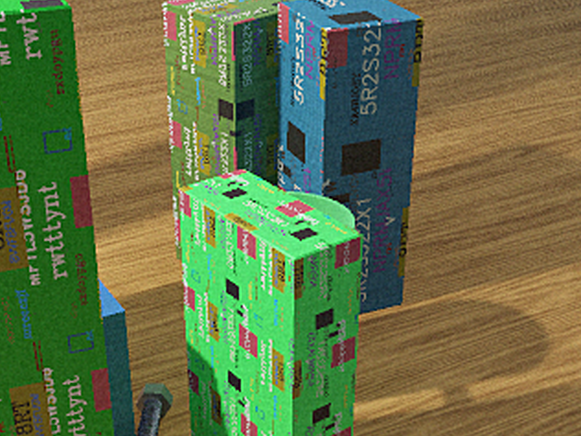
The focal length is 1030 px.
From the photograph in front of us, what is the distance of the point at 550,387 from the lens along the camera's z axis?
2.122ft

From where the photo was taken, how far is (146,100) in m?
1.10

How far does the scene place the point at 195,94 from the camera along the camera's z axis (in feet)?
2.33

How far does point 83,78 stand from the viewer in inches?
45.99

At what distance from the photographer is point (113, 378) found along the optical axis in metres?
0.51

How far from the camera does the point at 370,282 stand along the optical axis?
2.338ft

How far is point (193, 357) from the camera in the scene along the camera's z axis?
0.54 m
